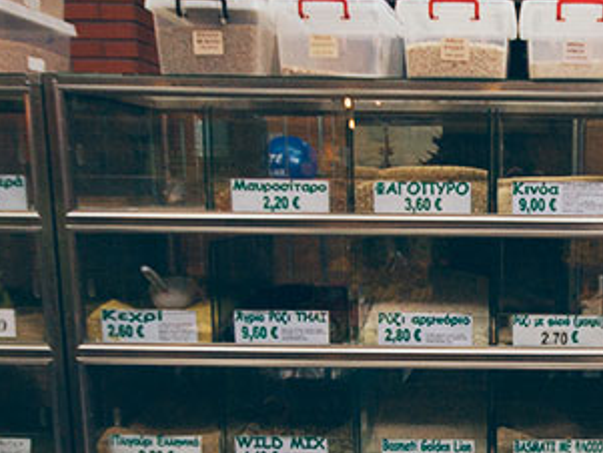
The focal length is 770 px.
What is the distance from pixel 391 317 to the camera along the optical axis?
2.37 metres

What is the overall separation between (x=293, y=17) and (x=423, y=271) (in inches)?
33.2

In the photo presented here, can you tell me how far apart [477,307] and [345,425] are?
1.97ft

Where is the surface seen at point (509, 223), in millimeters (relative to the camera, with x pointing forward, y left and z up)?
(2189, -610, 10)

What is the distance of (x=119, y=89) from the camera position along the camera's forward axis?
2.48m

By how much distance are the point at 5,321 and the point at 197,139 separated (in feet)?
2.72

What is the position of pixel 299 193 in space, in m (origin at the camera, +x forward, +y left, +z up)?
(2.39, -0.01, 0.09)

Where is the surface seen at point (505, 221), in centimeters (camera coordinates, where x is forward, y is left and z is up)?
(219, -60, 2)

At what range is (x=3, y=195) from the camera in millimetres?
2613

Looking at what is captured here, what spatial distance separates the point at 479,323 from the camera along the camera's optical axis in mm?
2319

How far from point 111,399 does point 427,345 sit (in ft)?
3.54

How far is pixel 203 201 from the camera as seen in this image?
2.57m

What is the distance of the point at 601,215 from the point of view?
215 centimetres

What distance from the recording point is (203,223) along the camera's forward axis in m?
2.41

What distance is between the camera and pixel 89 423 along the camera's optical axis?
2.51 m

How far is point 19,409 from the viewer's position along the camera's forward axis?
2.84m

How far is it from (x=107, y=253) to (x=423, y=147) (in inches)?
42.3

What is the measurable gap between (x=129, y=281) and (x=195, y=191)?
391 mm
